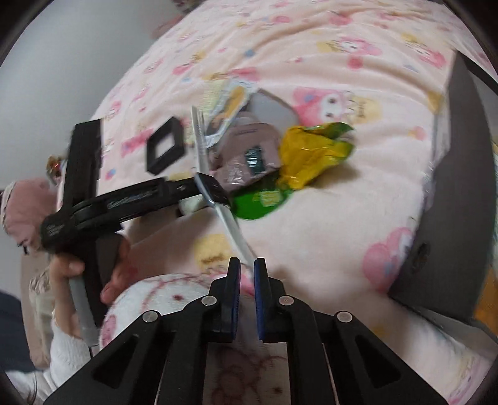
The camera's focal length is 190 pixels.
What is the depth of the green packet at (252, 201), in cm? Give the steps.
Real size ≈ 5.6 cm
Opposite edges: (233, 213), (285, 184)
Apparent size = √((285 − 233)² + (213 − 184)²) = 60 px
Depth = focal length × real size ÷ apparent size = 190 × 5.6 ÷ 60 = 17.7 cm
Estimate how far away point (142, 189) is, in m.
0.127
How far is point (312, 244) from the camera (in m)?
0.143
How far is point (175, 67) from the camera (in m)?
0.338
